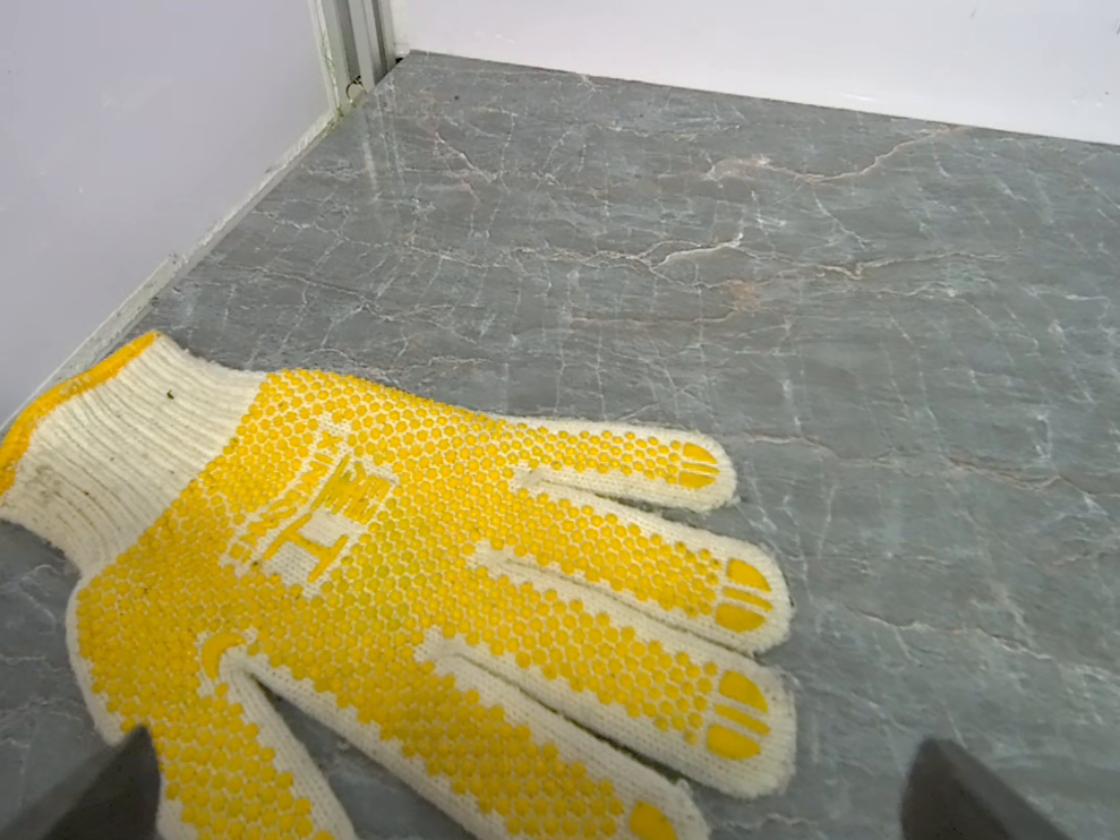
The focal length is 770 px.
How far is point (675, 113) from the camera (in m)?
0.395
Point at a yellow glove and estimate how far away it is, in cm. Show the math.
Position in the image: (388, 628)
Endpoints: (78, 679), (786, 586)
Size in the image = sqrt((786 - 78)**2 + (679 - 586)**2) = 714 px
Physical size ~ 18.6 cm
Distance = focal length * physical size / size in the image = 770 * 18.6 / 714 = 20.1 cm
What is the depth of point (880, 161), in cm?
35.6
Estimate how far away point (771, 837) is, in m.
0.170
